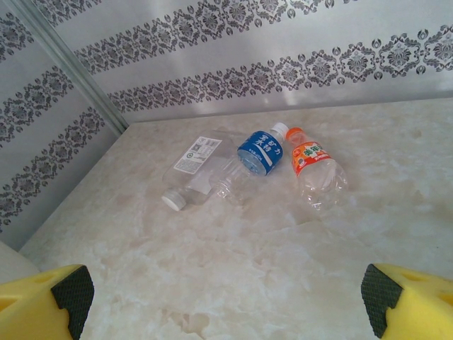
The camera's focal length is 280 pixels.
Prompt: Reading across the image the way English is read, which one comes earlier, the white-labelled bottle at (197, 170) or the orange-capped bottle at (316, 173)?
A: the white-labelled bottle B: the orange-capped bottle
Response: A: the white-labelled bottle

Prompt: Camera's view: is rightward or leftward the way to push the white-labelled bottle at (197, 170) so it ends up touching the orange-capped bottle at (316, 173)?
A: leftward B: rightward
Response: B: rightward

